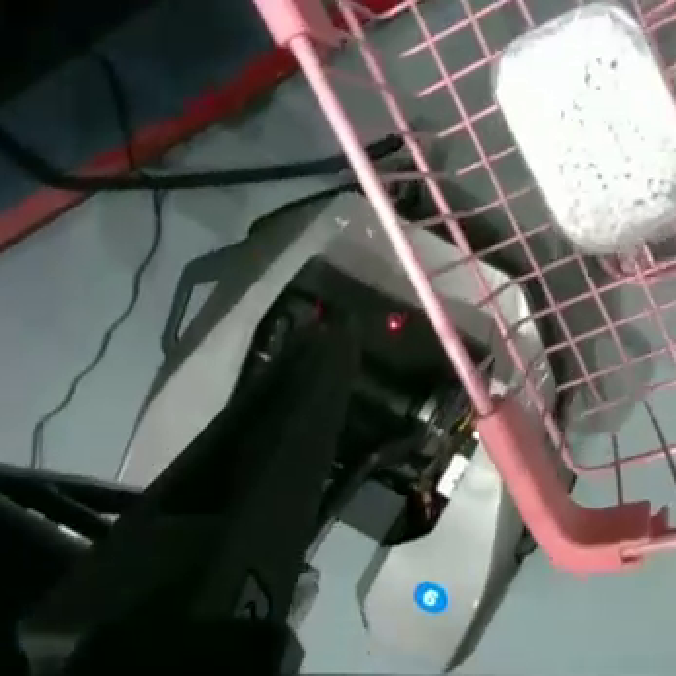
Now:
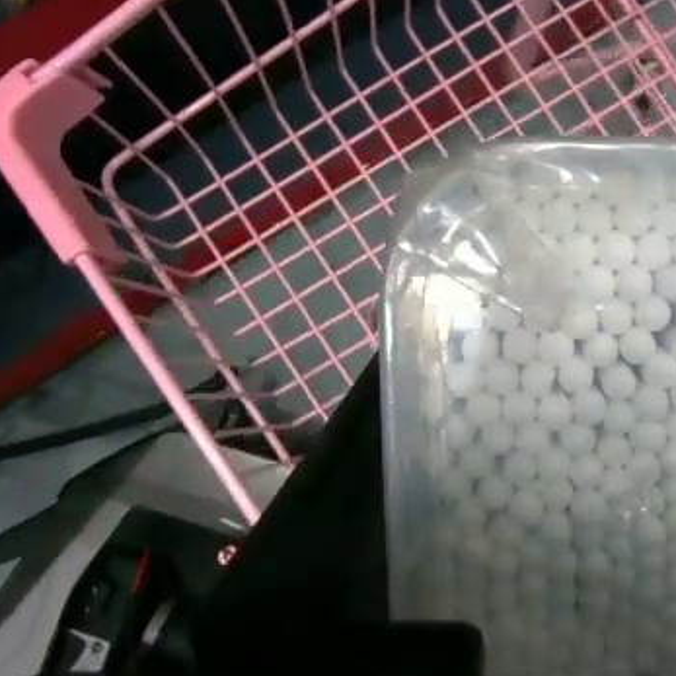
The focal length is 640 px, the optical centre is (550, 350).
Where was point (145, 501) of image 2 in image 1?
[322, 253]
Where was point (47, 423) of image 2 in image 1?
[242, 158]
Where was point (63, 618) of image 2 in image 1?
[254, 341]
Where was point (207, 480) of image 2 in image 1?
[379, 245]
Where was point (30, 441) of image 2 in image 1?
[219, 170]
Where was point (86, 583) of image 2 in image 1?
[272, 315]
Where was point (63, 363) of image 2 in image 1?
[246, 96]
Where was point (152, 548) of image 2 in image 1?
[325, 296]
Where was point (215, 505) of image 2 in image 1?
[384, 271]
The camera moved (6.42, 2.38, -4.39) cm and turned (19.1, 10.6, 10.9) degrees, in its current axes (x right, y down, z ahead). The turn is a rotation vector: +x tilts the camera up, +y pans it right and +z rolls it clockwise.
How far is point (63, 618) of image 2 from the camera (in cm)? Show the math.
In image 1: (254, 341)
Lens distortion: small
Corrected for the turn = (254, 341) rotated by (-19.1, -10.6, -10.9) degrees = (92, 656)
Parallax in y = 656 − 618 = 38 px
Pixels from centre = 656 − 350 = 306 px
Depth = (focal length × move down − pixels from centre × move ahead) ÷ parallax = (640 × 2.38 − 306 × (-4.39)) ÷ 38 = (1523.2 − (-1343.34)) ÷ 38 = 2866.54 ÷ 38 = 75.4 cm
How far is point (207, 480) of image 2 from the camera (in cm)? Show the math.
In image 1: (379, 245)
Lens distortion: small
Corrected for the turn = (379, 245) rotated by (-19.1, -10.6, -10.9) degrees = (244, 509)
Parallax in x = 244 − 207 = 37 px
Pixels from centre = 244 − 550 = -306 px
Depth = (focal length × move right − pixels from centre × move ahead) ÷ parallax = (640 × 6.42 − (-306) × (-4.39)) ÷ 37 = (4108.8 − 1343.34) ÷ 37 = 2765.46 ÷ 37 = 74.7 cm
